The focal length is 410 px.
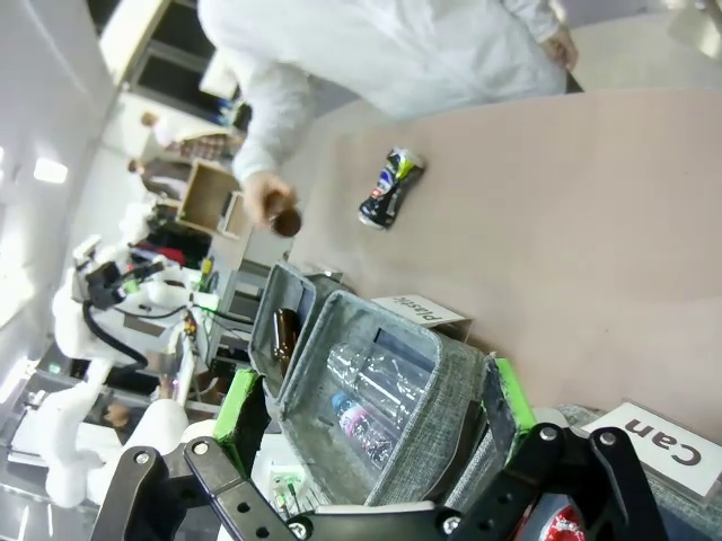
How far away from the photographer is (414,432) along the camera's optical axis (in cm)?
35.6

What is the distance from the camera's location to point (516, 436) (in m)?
0.10

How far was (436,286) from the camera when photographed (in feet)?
1.77

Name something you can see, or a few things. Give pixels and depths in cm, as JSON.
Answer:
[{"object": "black can", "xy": [389, 187], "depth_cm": 63.6}]

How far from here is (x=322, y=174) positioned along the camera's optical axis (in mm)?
1028

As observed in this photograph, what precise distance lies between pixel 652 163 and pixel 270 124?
0.61m

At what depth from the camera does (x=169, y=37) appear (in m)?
4.65

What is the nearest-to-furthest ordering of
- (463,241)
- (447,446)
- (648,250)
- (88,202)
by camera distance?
(648,250) < (447,446) < (463,241) < (88,202)

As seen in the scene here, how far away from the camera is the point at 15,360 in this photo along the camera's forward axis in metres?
3.34

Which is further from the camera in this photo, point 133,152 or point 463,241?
point 133,152

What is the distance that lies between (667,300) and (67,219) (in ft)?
18.76

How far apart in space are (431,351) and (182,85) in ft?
19.23

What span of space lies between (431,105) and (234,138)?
4484 mm

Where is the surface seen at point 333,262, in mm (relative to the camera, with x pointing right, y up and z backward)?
(-58, 34, -827)

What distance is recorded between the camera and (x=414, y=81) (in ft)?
2.10

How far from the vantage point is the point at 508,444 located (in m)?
0.11

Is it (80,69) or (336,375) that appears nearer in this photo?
(336,375)

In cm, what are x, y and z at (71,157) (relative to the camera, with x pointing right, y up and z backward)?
(-342.1, 143.2, -382.5)
